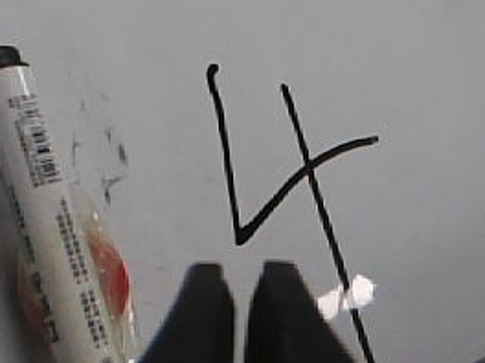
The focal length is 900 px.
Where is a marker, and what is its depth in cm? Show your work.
Location: (54, 246)
Edge pixels: (21, 242), (80, 223)
Apparent size = √((80 − 21)² + (242 − 223)²) = 62 px
Physical size ≈ 1.6 cm
Distance from the camera = focal length × physical size / apparent size = 900 × 1.6 / 62 = 23.2 cm
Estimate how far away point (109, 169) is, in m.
0.277
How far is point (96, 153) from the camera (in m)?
0.277
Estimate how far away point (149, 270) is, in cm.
27.4
